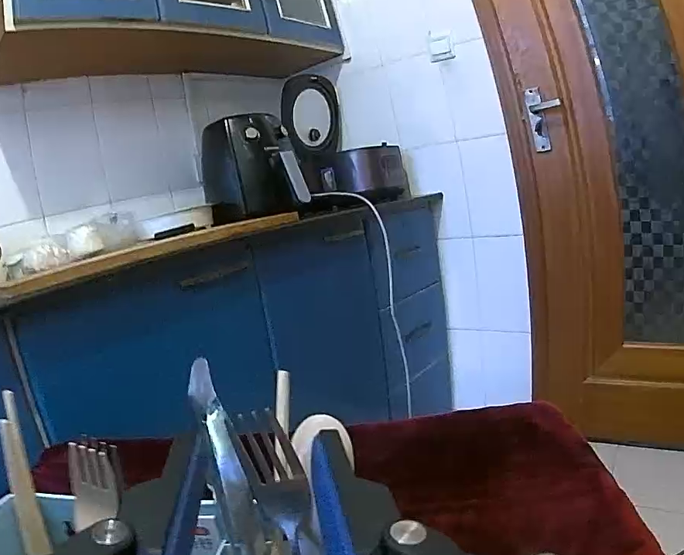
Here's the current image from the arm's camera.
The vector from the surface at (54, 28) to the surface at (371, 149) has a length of 89.2 centimeters.
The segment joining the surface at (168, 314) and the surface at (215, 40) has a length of 81.6 centimeters.
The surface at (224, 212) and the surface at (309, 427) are 106.1 centimeters apart.
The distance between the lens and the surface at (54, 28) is 75.7 centimeters.
